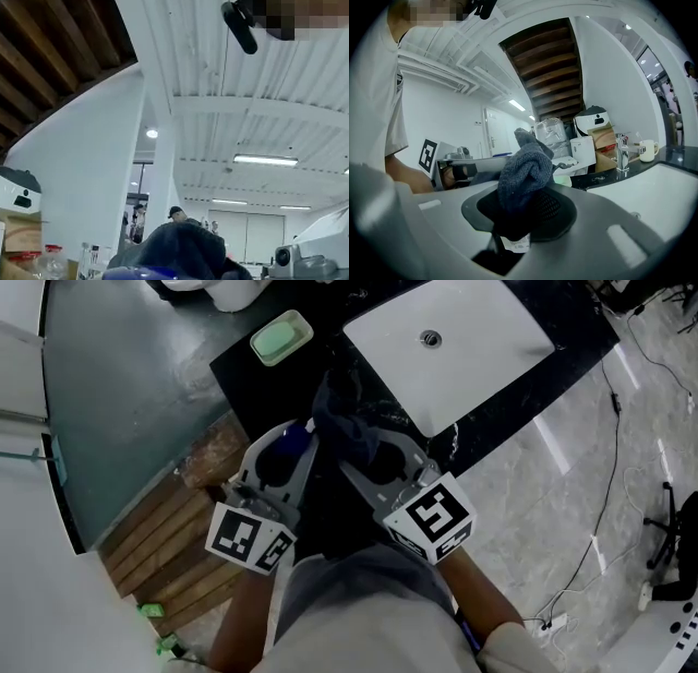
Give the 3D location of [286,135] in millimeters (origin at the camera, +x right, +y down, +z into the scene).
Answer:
(1895, -164, 2858)

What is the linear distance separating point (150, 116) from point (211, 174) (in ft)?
7.126

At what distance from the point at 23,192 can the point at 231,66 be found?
2354mm

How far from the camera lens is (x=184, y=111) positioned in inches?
93.07

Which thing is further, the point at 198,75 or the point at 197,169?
the point at 197,169

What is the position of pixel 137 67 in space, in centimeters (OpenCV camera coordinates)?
(-39.2, -84.8, 198.4)

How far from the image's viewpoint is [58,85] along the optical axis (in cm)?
156.4

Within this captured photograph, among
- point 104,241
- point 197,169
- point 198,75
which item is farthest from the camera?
point 197,169

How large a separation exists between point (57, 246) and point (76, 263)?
7.57 inches

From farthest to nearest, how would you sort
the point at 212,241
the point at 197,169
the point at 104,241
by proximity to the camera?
the point at 197,169 → the point at 104,241 → the point at 212,241

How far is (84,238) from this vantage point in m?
0.987

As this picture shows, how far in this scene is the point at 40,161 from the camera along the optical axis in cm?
140.0

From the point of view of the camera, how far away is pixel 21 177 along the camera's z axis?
93.7 cm

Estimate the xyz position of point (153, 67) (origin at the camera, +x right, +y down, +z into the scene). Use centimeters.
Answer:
(-18.8, -73.1, 174.8)

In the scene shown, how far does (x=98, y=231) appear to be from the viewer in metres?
1.022

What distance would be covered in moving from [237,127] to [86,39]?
2.395 meters

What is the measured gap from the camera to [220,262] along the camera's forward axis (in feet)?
0.374

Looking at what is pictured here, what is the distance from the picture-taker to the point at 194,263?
0.110 metres

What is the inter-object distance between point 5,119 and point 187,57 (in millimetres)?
2047

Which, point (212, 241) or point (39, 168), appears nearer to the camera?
point (212, 241)

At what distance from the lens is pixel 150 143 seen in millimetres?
3750

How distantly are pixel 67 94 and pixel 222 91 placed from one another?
6.047 feet
